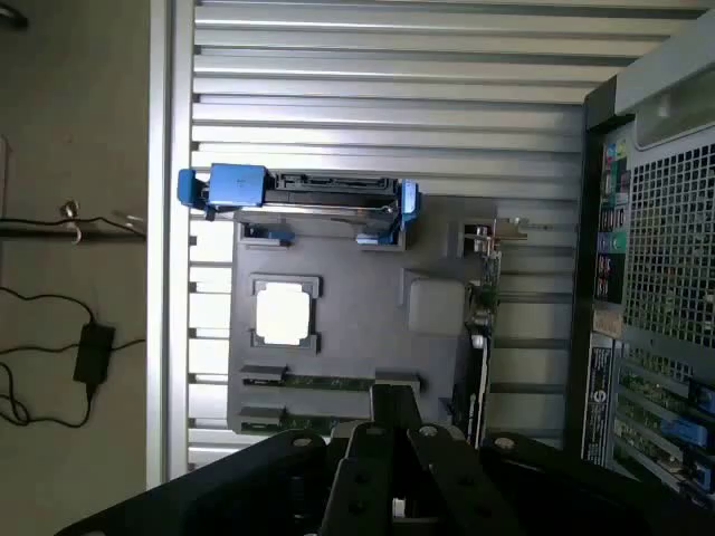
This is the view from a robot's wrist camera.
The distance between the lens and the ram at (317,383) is 14.5 inches.
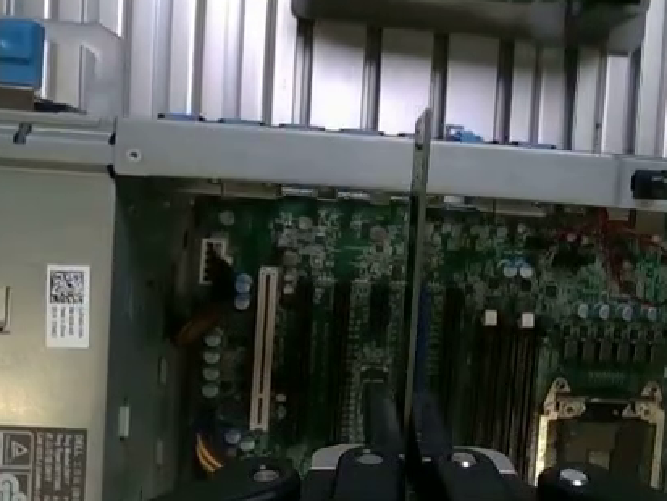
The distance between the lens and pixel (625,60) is 14.7 inches.
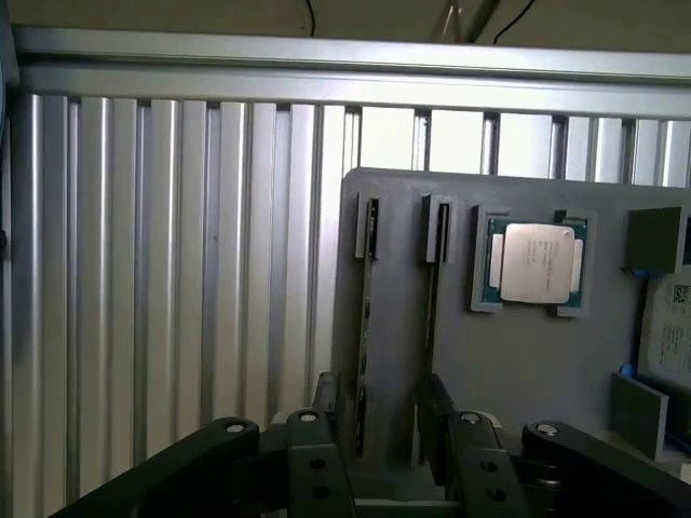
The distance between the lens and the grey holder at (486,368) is 9.5 inches.
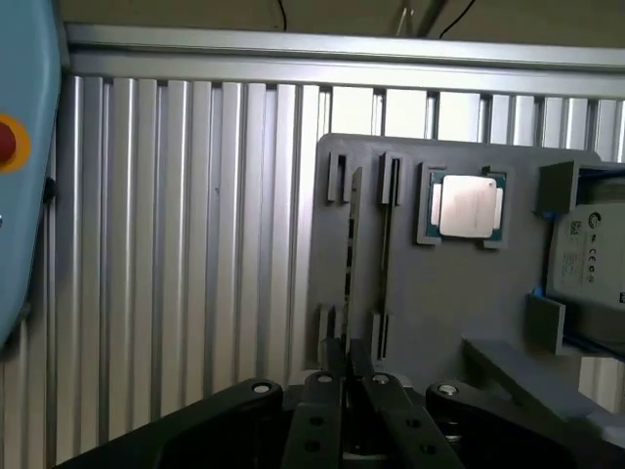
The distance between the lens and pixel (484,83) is 11.1 inches.
